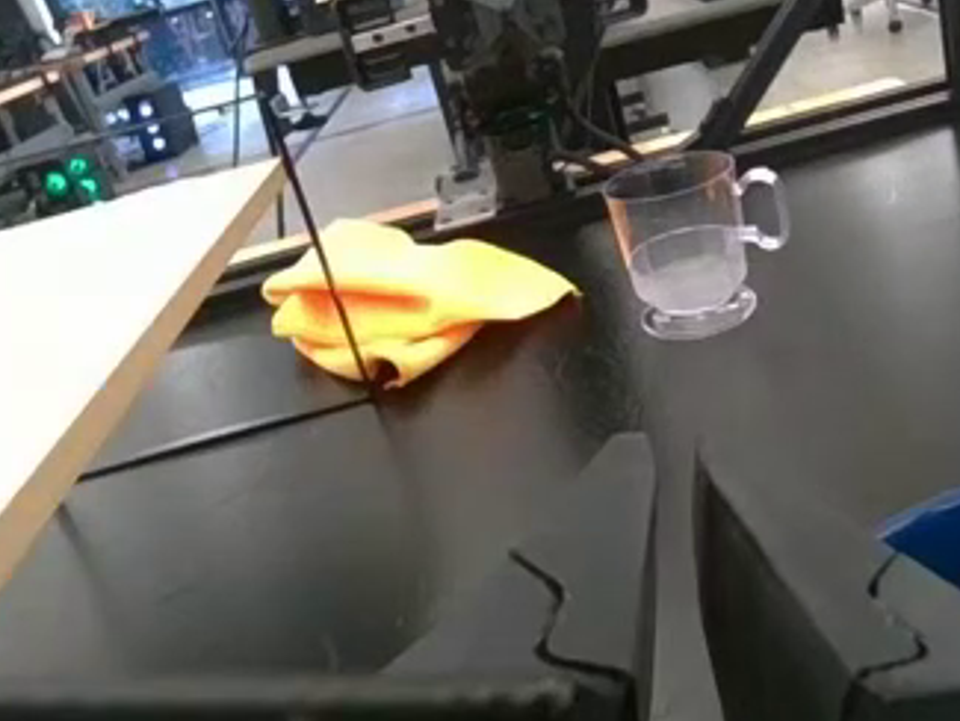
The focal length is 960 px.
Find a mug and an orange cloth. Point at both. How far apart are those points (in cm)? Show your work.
Mug: pixel (674, 199), depth ≈ 50.0 cm
Orange cloth: pixel (423, 291), depth ≈ 58.4 cm
Difference across the image ≈ 15.2 cm
Depth difference = 58.4 - 50.0 = 8.4 cm
Straight-line distance = √(difference across the image² + depth difference²) = √(15.2² + 8.4²) = 17.4 cm
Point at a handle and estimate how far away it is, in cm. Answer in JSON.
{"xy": [760, 175], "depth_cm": 50.3}
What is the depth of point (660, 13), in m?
1.21
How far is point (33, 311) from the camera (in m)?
0.35
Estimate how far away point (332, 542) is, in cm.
43.5
